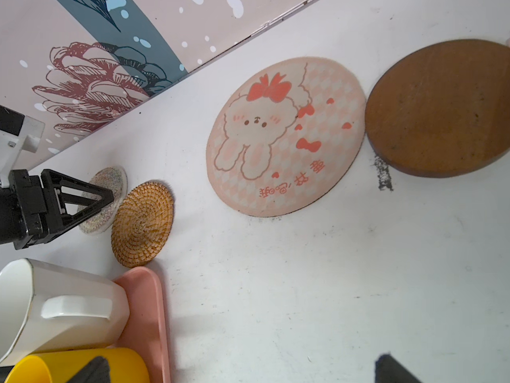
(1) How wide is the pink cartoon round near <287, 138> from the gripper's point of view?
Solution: Probably around 0.177 m.
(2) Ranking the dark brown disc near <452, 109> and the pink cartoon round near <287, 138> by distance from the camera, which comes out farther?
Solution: The pink cartoon round is more distant.
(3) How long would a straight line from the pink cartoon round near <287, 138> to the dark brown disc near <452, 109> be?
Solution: About 0.135 m.
